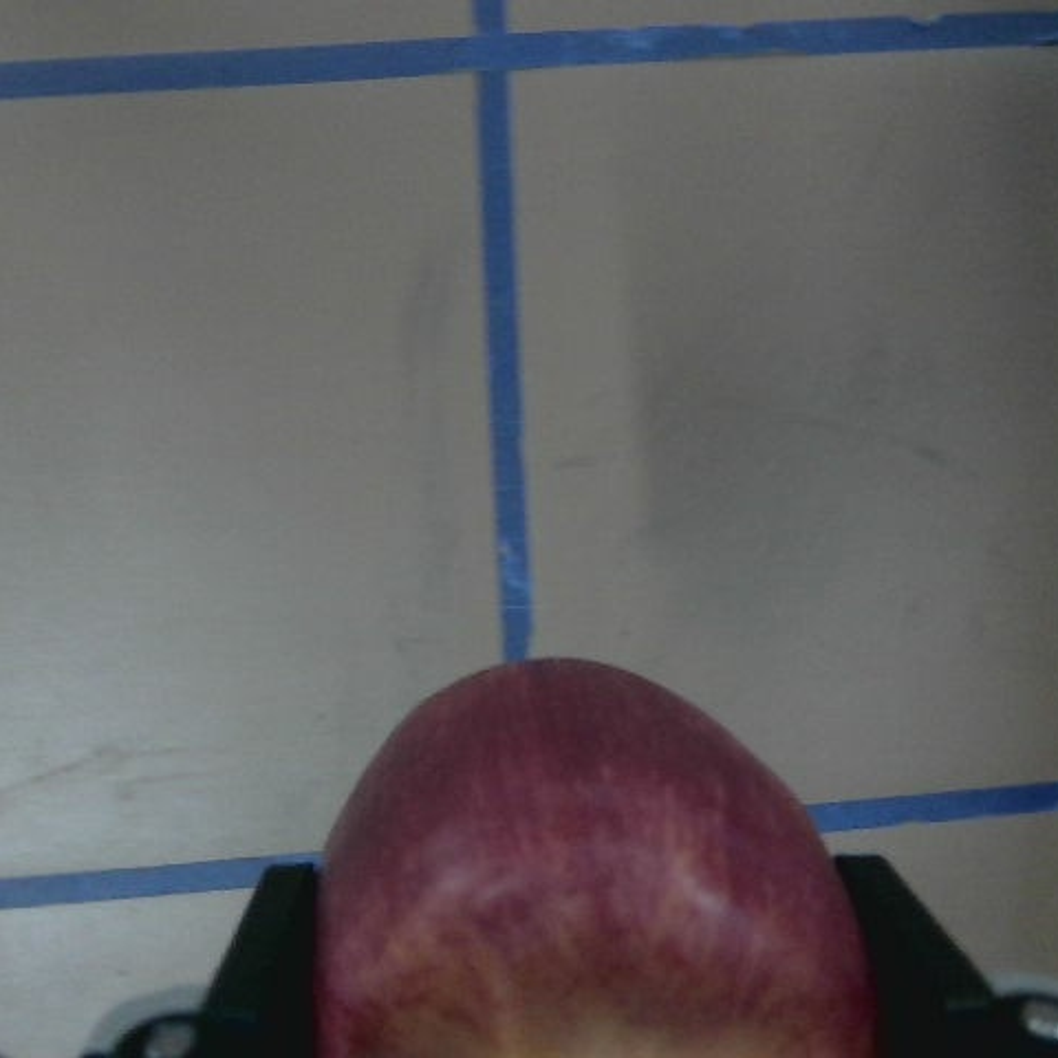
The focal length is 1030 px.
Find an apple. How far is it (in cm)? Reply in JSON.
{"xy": [569, 871], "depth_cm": 12.3}
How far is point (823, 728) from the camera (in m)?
0.32
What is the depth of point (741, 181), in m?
0.30
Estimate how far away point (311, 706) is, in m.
0.31
